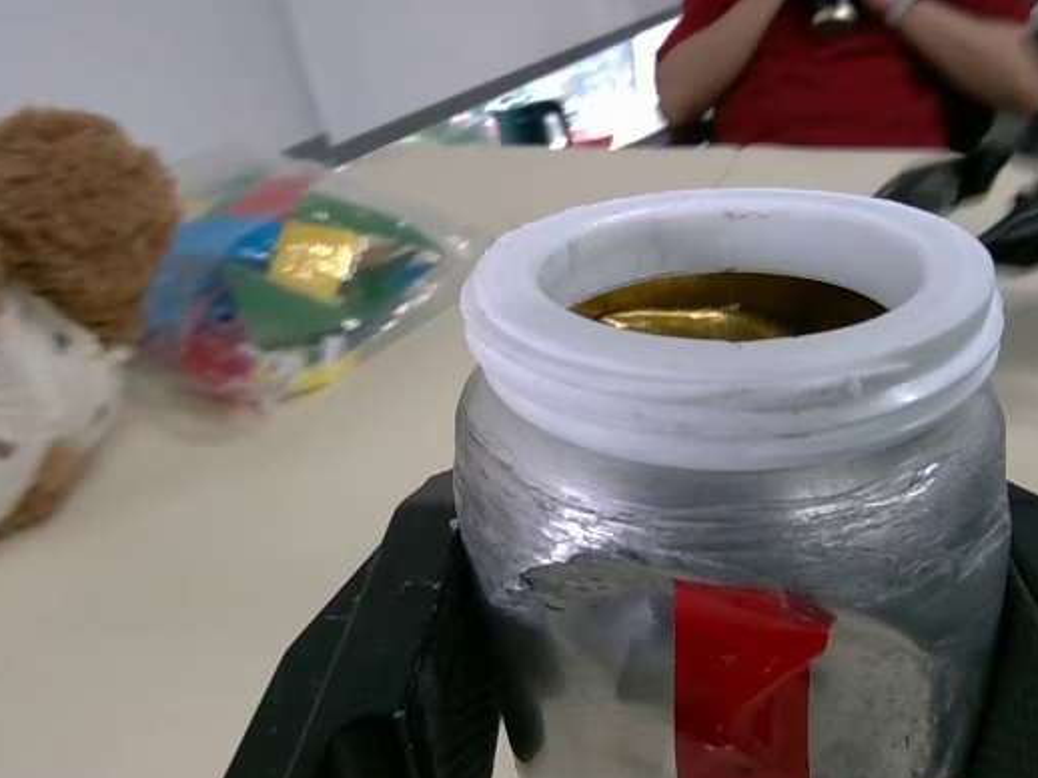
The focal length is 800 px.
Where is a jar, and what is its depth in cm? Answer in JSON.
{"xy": [738, 534], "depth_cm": 5.7}
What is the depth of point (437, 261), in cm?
43.6
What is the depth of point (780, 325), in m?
0.078
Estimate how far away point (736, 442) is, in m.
0.055
